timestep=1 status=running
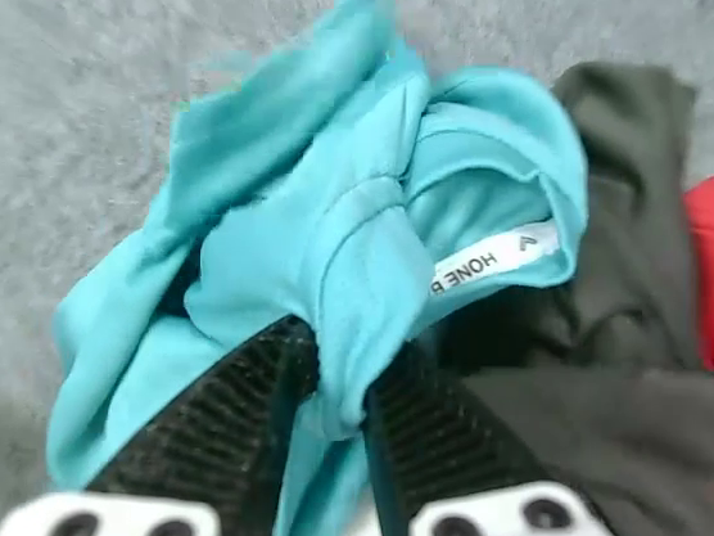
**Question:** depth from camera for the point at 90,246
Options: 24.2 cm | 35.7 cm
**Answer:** 24.2 cm

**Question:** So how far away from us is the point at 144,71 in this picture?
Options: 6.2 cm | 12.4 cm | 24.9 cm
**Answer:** 24.9 cm

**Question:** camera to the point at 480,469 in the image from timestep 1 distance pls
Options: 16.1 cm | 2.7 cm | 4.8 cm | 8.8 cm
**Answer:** 8.8 cm

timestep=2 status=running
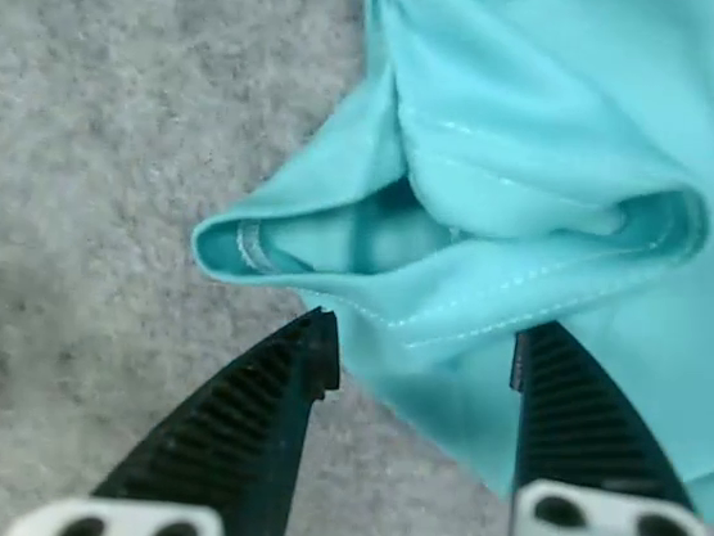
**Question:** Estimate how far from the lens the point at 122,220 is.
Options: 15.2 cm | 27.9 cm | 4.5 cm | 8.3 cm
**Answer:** 15.2 cm

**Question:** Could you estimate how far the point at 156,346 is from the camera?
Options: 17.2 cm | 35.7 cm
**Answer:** 17.2 cm

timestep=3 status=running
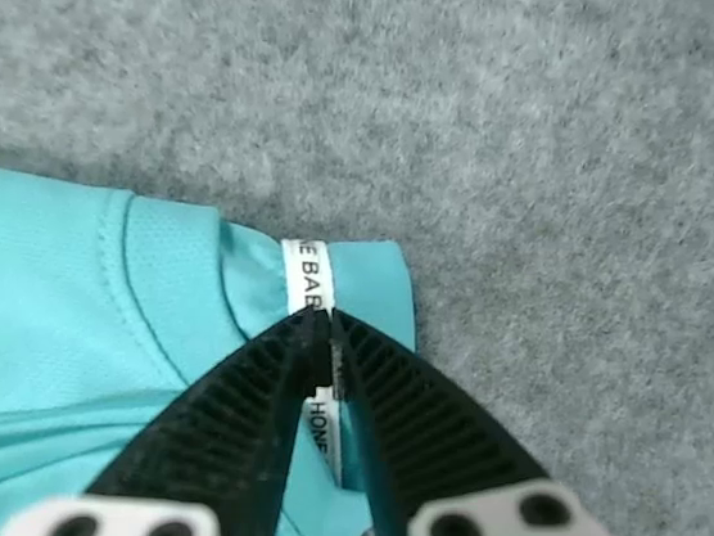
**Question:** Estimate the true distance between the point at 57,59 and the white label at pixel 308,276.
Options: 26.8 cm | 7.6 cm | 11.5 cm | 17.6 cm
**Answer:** 7.6 cm

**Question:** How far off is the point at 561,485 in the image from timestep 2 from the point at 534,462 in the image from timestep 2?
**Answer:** 0.6 cm

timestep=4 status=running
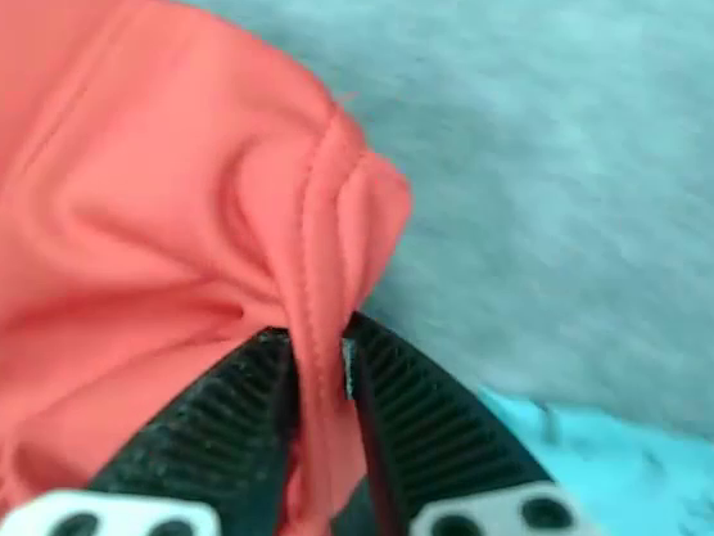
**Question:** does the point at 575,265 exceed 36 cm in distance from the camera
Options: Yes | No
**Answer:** No

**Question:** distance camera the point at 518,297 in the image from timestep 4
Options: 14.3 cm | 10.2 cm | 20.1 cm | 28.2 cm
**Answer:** 20.1 cm

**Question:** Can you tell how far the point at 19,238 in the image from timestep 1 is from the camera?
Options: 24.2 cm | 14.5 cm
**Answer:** 24.2 cm

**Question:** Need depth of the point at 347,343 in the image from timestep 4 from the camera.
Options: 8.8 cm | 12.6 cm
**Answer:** 12.6 cm

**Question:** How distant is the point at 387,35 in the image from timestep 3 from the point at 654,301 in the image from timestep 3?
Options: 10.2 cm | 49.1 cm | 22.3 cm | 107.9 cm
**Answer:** 10.2 cm

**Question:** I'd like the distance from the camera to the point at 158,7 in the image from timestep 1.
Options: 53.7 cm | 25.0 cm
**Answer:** 25.0 cm

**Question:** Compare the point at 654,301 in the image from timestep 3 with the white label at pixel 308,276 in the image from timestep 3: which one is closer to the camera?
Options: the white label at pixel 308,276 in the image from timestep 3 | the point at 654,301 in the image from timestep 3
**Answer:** the white label at pixel 308,276 in the image from timestep 3

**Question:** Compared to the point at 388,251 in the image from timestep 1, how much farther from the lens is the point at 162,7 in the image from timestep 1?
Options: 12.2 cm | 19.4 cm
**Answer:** 12.2 cm

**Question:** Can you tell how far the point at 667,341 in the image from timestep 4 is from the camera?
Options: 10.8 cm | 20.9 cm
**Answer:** 20.9 cm

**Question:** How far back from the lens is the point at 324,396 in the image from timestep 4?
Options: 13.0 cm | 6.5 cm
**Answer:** 13.0 cm

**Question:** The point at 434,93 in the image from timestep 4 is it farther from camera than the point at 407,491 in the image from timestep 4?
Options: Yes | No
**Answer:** Yes

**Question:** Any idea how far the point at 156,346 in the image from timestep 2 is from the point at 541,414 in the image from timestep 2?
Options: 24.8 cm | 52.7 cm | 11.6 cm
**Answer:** 11.6 cm

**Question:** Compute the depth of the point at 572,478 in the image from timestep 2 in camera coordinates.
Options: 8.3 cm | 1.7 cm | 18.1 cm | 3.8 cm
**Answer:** 8.3 cm

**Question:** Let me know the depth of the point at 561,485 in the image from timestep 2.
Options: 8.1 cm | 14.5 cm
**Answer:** 8.1 cm

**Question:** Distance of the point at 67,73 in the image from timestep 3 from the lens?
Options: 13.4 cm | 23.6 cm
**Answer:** 13.4 cm

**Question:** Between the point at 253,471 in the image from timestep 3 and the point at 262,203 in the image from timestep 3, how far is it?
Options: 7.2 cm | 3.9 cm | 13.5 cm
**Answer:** 7.2 cm

